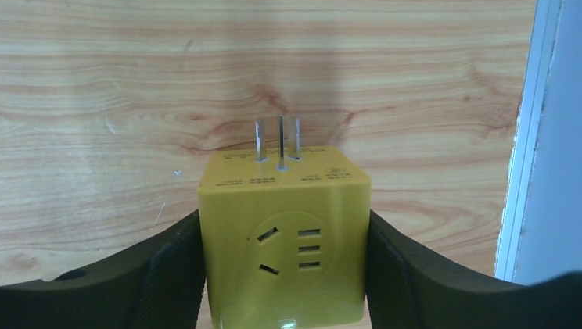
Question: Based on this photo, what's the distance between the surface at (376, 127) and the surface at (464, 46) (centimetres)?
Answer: 6.2cm

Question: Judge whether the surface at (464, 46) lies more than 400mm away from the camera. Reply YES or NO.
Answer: NO

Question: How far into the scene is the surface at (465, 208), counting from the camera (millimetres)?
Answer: 198mm

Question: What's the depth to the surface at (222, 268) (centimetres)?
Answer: 11.2cm

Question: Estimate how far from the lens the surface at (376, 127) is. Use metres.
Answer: 0.175m

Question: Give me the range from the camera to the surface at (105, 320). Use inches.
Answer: 2.6in

